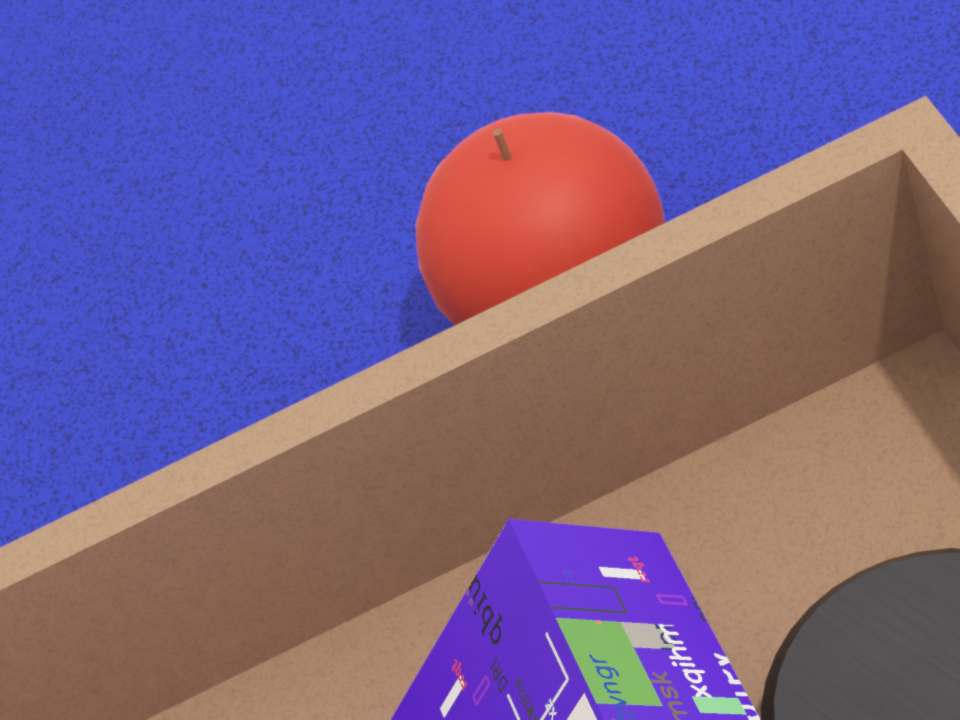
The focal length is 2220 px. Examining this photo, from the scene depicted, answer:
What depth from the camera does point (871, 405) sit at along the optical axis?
23.67 inches

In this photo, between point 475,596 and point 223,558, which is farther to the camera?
point 223,558

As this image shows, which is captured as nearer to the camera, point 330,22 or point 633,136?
point 633,136

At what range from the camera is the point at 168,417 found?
2.238 feet

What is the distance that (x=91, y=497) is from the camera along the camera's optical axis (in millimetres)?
671

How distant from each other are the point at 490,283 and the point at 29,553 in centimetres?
14.4

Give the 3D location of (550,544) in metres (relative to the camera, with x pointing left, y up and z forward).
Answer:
(-0.016, -0.041, 0.492)

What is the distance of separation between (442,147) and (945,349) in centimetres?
19.3

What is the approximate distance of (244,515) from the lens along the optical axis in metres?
0.57

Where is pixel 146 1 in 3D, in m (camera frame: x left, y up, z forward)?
(0.123, 0.132, 0.820)

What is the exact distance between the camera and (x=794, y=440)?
60.2 centimetres

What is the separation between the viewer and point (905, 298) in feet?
1.96

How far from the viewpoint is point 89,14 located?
0.83 meters

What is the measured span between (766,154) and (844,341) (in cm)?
9.7

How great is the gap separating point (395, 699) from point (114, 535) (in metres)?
0.09

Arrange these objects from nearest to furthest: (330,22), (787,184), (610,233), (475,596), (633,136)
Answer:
1. (475,596)
2. (787,184)
3. (610,233)
4. (633,136)
5. (330,22)

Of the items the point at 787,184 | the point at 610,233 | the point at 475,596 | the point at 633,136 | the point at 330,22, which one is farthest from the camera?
the point at 330,22

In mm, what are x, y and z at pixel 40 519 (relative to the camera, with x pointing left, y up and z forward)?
(133, -48, 671)

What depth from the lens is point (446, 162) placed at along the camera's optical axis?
0.63m

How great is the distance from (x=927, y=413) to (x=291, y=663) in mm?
184

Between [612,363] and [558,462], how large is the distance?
1.38 inches

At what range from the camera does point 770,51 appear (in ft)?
2.31

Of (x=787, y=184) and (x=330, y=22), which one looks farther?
(x=330, y=22)
